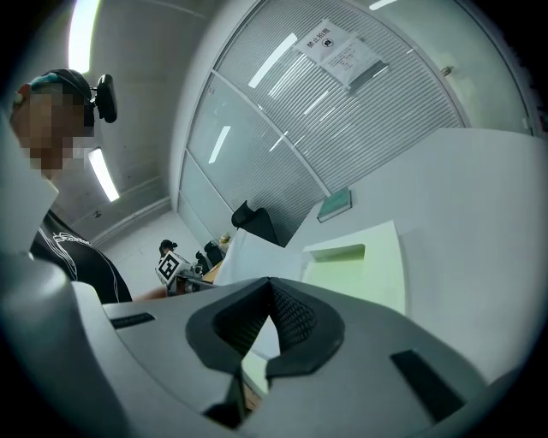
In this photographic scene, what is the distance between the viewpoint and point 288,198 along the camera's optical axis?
1157 millimetres

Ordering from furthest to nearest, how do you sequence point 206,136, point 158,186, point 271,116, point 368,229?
point 158,186 → point 206,136 → point 271,116 → point 368,229

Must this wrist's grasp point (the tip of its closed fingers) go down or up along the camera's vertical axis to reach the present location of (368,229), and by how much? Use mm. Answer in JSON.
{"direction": "up", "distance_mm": 23}

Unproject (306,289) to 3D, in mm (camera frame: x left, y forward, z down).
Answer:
(-25, 84, 53)

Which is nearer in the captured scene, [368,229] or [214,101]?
[368,229]

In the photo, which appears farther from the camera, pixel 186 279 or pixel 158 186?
pixel 158 186

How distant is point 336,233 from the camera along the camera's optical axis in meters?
0.44

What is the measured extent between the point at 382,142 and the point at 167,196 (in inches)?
167.28

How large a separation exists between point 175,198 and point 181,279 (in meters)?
3.33

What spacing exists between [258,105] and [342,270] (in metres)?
1.21

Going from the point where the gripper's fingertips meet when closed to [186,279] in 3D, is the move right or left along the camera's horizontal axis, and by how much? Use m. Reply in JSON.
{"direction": "left", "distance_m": 0.199}

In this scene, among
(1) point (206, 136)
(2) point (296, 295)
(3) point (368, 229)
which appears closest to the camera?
(2) point (296, 295)

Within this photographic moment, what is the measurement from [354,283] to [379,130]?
0.88m

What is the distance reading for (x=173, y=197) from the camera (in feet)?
9.03

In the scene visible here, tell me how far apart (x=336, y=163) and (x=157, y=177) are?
3.80 meters

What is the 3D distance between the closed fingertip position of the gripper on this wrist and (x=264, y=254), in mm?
236

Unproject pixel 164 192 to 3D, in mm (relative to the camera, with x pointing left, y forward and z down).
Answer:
(3042, 3007, -664)

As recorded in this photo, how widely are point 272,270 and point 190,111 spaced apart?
2.02 meters

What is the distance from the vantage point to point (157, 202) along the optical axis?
8.777 feet

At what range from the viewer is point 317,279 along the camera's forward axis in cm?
31.1

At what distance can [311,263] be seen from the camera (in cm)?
39.0

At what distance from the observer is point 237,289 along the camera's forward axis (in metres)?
0.09

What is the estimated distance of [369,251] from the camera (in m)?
0.19

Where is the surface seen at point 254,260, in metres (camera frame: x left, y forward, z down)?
(0.046, 0.323, 0.117)

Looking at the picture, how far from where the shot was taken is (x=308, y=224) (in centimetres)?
73.7

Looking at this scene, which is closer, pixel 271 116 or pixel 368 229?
pixel 368 229

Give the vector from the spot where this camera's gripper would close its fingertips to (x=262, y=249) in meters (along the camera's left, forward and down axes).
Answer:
(0.020, 0.238, 0.039)
